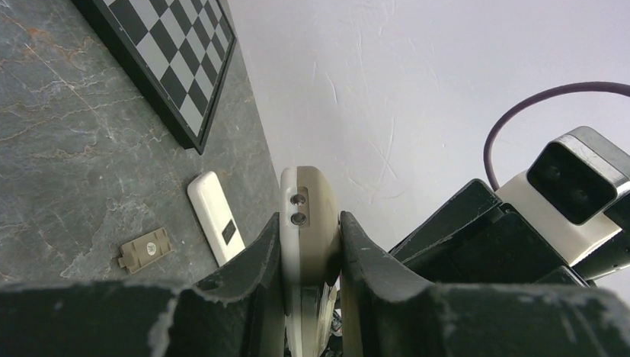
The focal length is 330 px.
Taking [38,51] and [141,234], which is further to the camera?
[141,234]

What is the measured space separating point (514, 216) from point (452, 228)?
0.123ft

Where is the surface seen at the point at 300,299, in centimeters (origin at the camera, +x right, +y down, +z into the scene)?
(-0.5, 4.0, 10.9)

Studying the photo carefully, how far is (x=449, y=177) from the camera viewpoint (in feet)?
2.339

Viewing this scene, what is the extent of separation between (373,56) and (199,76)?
1.324 ft

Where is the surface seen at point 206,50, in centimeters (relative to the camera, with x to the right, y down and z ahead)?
(-14.6, -17.2, 44.4)

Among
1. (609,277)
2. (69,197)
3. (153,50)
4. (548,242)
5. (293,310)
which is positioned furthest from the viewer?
(609,277)

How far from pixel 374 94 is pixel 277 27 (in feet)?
0.816

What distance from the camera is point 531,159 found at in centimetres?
67.8

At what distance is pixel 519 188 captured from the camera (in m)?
0.210

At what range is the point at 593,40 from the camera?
2.034 feet

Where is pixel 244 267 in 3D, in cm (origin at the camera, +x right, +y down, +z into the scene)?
(-1.8, 2.3, 8.6)

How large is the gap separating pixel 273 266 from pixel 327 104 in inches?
25.61

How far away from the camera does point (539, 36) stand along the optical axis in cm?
63.3

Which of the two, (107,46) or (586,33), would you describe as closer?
(107,46)

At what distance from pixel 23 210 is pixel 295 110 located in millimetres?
569

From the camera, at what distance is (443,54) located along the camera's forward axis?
2.188ft

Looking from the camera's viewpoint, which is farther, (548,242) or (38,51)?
(38,51)

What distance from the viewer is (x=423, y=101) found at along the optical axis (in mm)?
690

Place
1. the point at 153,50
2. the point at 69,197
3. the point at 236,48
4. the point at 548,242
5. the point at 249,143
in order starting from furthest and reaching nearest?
the point at 236,48
the point at 249,143
the point at 153,50
the point at 69,197
the point at 548,242

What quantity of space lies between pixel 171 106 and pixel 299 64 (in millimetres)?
427

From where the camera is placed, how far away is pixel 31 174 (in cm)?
20.0

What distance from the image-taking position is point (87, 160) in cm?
24.2
